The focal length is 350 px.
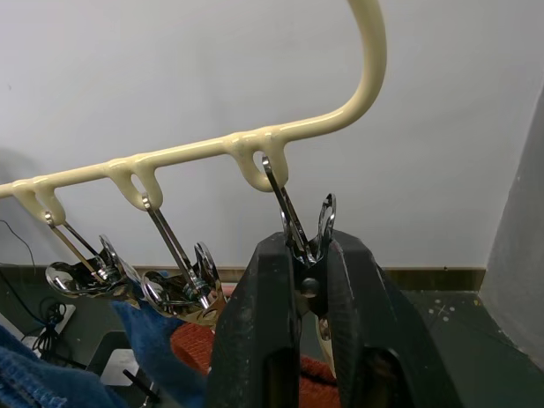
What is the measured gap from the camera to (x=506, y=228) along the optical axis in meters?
0.81

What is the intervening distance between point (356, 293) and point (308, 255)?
0.03 m

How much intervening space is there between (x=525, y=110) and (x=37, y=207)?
0.82 m

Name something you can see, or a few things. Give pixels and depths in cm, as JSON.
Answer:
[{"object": "end clip", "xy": [326, 225], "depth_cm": 9.9}]

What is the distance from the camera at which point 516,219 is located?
30.36 inches

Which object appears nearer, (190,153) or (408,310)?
(408,310)

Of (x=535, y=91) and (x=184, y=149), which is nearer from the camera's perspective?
(x=184, y=149)

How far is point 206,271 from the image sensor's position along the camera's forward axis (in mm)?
115

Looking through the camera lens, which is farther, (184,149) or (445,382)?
(184,149)

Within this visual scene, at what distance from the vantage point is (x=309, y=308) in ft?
0.31

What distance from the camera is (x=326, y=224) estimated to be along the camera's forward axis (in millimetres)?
100

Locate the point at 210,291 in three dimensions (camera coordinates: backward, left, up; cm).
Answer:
(-11.2, 2.0, -2.9)

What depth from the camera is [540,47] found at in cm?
60.1

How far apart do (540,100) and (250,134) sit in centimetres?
78.3

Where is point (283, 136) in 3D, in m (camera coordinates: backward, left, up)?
(-0.098, -0.003, 0.019)

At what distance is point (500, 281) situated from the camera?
0.87 meters

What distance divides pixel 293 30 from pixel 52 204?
619 millimetres

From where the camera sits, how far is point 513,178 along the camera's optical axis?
75.7cm
